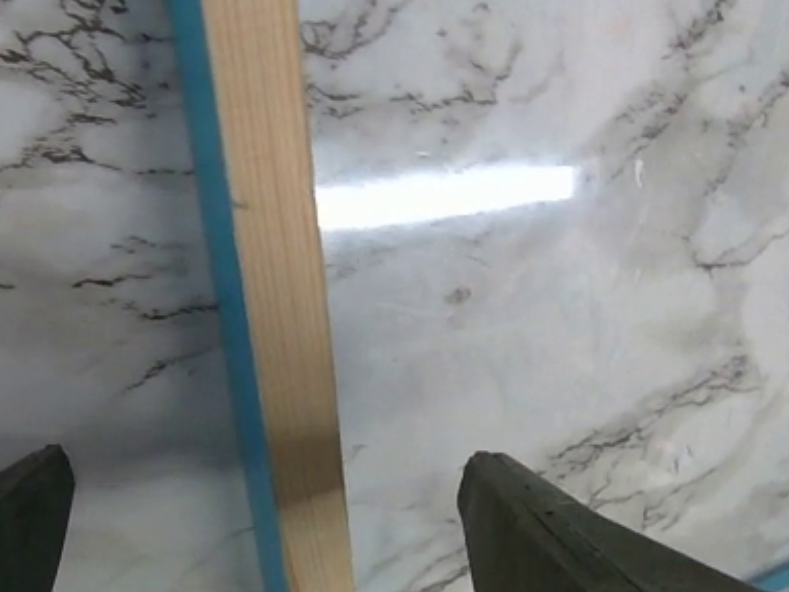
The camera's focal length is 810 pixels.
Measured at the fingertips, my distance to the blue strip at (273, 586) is 4.1 centimetres.
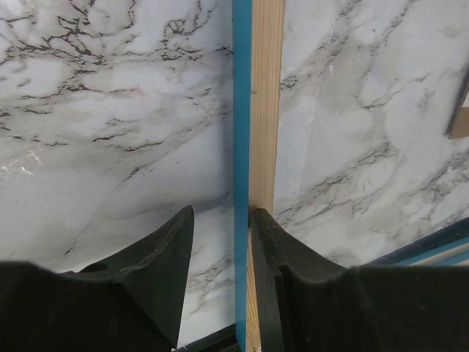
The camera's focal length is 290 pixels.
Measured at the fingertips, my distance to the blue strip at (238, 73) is 7.0 centimetres.
